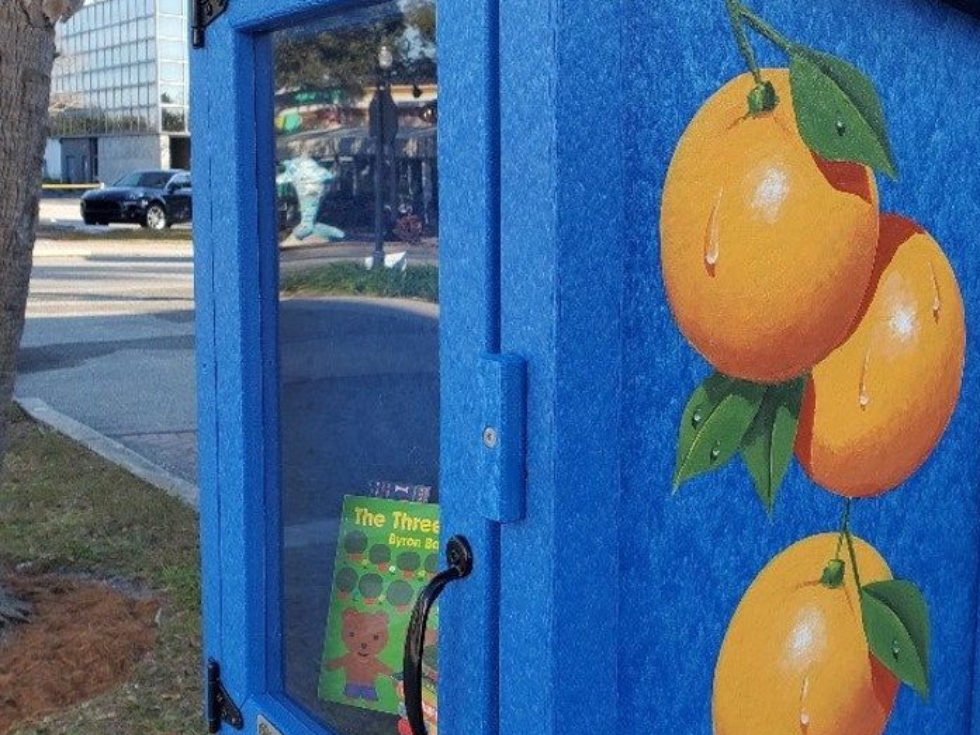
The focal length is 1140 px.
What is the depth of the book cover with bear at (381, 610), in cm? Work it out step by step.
Opposite edges: (390, 496), (372, 712)
Real span ≈ 34.6 cm
Apparent span = √((390 − 372)² + (712 − 496)²) = 217 px
Depth = focal length × real span / apparent span = 1140 × 34.6 / 217 = 181.8 cm
